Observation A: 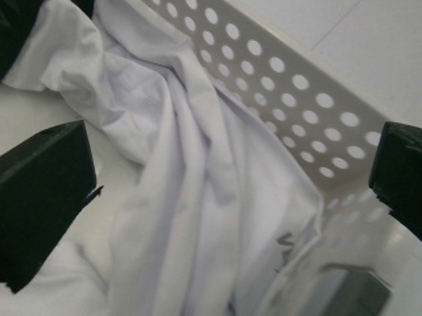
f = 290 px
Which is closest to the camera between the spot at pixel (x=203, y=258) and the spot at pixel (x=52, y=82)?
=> spot at pixel (x=203, y=258)
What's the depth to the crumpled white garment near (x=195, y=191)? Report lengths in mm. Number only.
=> 139
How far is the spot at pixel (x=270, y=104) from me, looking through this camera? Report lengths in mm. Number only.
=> 171
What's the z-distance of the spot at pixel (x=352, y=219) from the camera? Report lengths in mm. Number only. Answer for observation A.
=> 137
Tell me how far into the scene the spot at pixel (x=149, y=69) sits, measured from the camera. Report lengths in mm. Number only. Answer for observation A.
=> 188
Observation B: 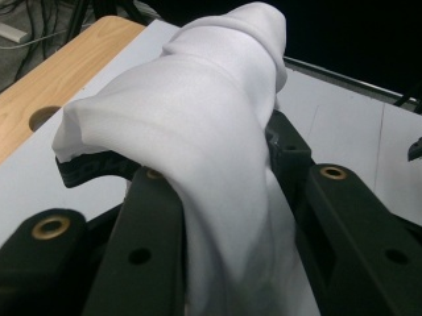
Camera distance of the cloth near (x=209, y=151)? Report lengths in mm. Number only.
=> 76
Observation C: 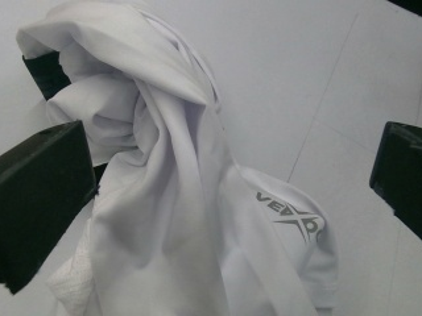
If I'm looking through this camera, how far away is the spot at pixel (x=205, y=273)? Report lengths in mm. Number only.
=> 118
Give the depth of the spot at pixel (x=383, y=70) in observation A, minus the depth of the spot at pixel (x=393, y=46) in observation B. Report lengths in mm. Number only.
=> -906
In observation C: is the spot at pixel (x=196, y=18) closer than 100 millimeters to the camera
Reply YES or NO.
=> NO
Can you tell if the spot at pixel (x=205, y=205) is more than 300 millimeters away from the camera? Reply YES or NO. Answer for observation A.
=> NO
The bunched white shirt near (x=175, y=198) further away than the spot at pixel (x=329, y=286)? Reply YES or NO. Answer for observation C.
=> NO
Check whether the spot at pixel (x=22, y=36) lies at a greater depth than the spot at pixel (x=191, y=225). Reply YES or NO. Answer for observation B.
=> YES
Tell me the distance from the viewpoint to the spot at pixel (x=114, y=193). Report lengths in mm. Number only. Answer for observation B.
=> 307
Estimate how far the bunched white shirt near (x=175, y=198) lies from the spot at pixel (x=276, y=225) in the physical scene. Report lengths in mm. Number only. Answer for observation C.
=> 56
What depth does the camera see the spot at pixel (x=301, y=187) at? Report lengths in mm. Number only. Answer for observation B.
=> 90
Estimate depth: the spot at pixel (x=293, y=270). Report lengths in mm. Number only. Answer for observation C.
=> 130
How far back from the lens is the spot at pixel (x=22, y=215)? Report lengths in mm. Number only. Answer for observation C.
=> 61
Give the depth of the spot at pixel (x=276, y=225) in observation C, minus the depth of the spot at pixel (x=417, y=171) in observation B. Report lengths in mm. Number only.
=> -222
